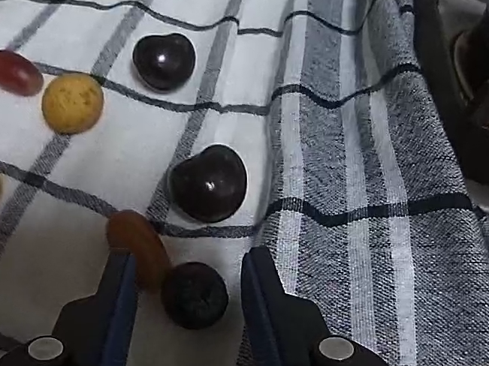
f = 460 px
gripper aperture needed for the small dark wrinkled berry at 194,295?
2.1 cm.
